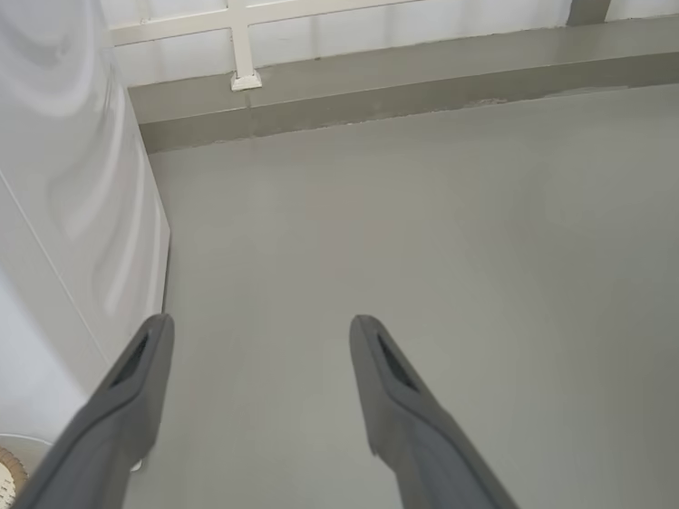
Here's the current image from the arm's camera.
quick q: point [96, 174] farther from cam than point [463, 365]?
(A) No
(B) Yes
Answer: A
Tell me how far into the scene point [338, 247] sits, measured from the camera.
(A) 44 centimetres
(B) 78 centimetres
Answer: B
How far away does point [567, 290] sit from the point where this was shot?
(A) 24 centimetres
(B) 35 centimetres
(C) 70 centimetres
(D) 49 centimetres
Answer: C
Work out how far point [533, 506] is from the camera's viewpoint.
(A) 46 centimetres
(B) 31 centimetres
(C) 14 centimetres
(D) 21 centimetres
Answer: A
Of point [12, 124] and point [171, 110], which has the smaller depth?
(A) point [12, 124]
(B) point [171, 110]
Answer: A
